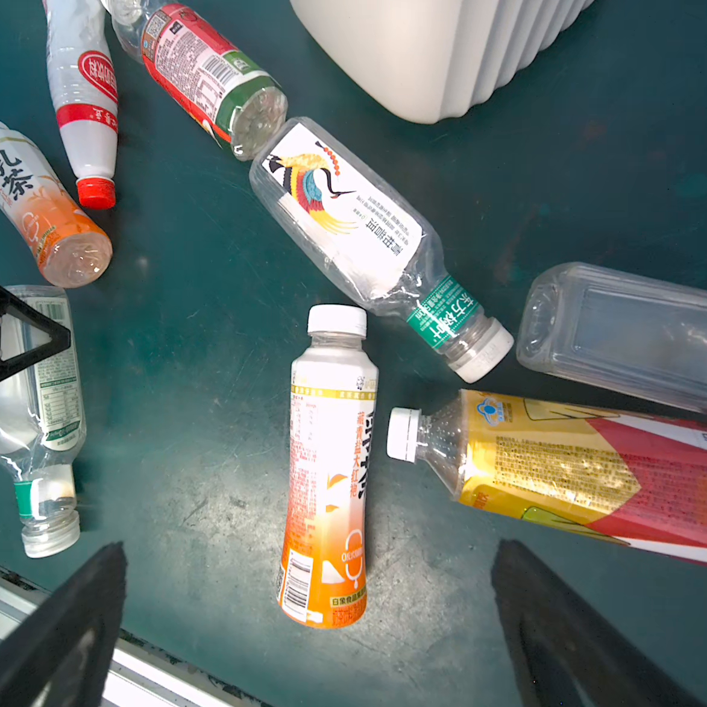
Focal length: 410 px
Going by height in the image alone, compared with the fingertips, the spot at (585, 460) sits higher.
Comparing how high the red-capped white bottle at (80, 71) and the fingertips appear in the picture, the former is higher.
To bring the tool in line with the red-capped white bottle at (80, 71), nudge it left.
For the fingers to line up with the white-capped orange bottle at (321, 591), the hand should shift 0.5 inches to the right.
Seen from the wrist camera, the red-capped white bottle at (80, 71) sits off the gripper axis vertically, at 4.7 inches up.
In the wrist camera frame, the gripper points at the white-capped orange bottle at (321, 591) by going down.
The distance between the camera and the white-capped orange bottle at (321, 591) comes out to 9.5 inches.
